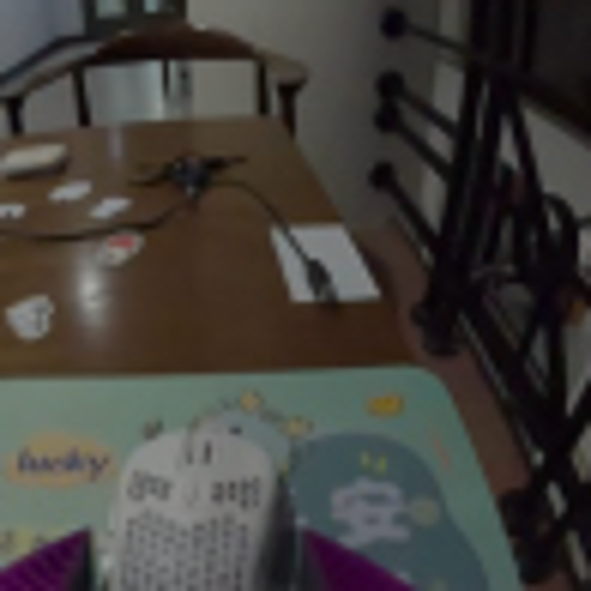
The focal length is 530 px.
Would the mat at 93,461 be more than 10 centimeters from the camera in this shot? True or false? true
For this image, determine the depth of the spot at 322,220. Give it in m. About 0.446 meters.
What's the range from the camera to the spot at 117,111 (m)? Roughly 3.470 meters.
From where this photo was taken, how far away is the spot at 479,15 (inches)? Its depth is about 35.1 inches.
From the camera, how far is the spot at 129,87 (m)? Looks like 4.124 meters.
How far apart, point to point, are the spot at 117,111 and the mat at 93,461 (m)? About 3.716 meters.
